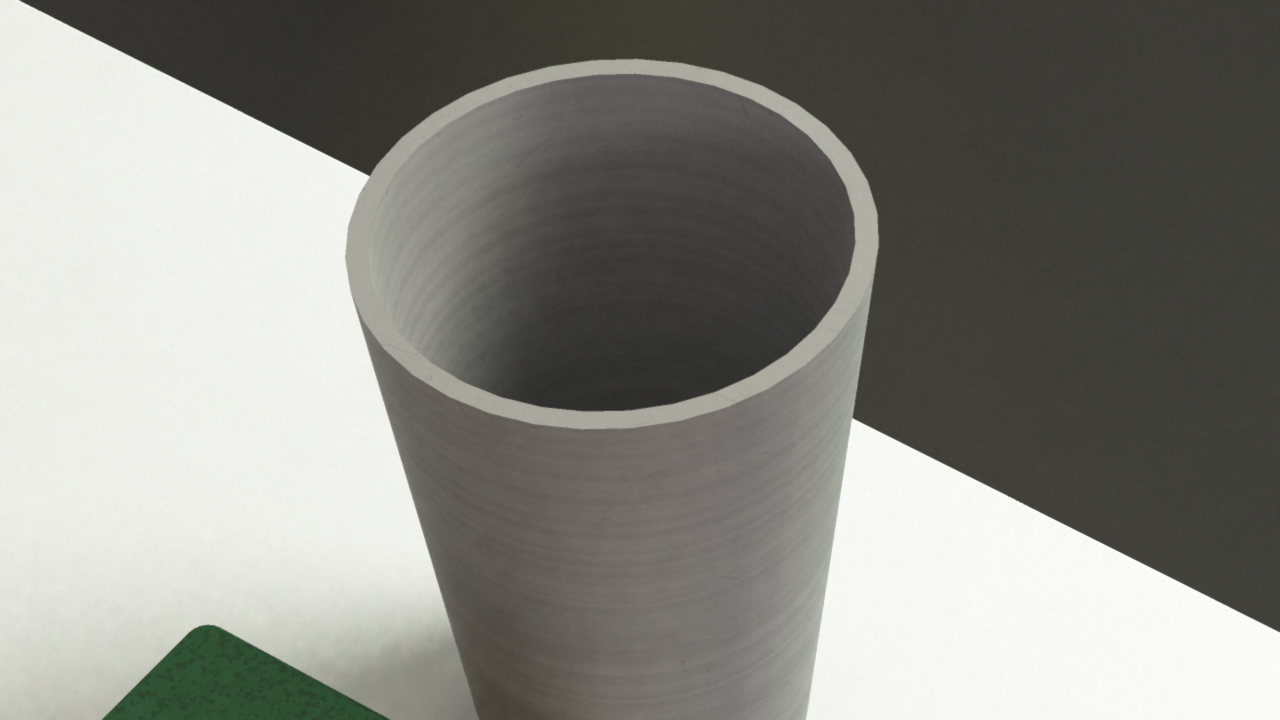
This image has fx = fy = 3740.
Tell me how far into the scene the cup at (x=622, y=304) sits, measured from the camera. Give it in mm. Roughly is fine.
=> 532 mm.
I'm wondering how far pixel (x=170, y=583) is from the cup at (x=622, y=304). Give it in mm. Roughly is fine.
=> 92 mm.
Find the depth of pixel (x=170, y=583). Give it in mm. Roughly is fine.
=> 574 mm.
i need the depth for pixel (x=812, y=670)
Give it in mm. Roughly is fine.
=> 537 mm.
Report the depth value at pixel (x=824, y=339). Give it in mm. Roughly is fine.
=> 470 mm.
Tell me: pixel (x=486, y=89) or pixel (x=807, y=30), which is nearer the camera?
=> Pixel (x=486, y=89).
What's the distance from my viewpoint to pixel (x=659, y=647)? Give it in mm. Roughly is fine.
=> 499 mm.
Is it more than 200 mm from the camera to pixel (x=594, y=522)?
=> Yes.
